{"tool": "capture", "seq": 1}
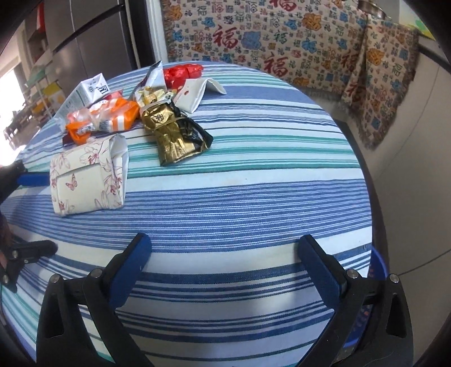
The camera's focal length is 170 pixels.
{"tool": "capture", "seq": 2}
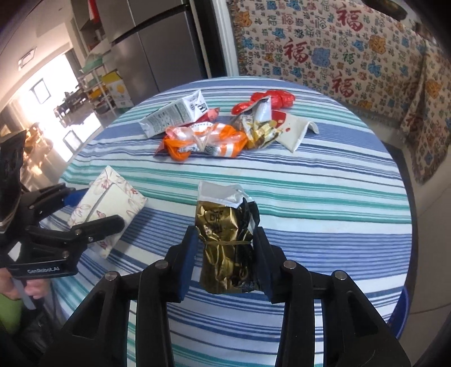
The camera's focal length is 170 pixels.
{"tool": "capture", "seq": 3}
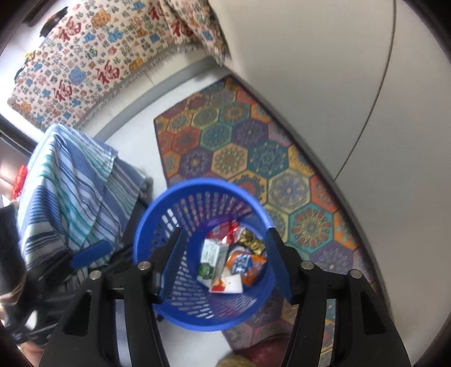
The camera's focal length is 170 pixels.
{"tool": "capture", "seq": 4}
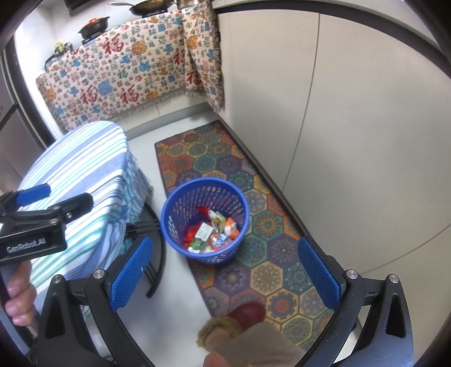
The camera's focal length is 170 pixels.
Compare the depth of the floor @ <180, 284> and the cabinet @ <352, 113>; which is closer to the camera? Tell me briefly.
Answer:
Should be the cabinet.
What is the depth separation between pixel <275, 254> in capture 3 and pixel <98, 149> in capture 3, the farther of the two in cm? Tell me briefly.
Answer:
Pixel <98, 149> in capture 3 is 30.5 cm farther back.
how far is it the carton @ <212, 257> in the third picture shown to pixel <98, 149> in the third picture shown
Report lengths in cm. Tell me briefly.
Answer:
43.7 cm or so.
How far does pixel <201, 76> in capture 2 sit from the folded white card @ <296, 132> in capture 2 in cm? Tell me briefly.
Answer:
roughly 88.9 cm
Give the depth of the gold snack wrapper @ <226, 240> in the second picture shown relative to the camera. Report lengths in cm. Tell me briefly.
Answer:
Around 10.5 cm.
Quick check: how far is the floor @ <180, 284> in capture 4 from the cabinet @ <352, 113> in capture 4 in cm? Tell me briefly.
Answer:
They're about 76.7 cm apart.
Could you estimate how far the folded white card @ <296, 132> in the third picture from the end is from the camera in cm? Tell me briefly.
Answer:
22.3 cm, roughly.
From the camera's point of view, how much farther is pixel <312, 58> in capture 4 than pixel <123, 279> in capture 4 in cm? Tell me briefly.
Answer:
Around 19.5 cm, I think.
